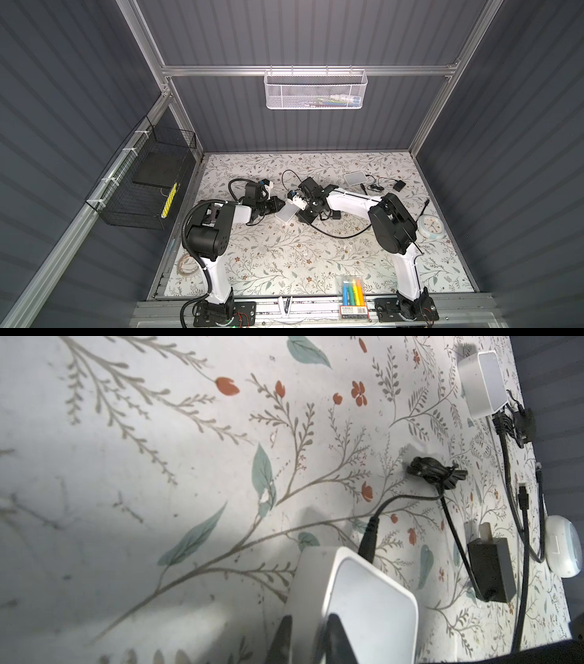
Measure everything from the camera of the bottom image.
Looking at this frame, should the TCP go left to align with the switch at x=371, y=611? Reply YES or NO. NO.
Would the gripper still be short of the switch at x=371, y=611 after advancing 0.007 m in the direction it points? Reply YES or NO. YES.
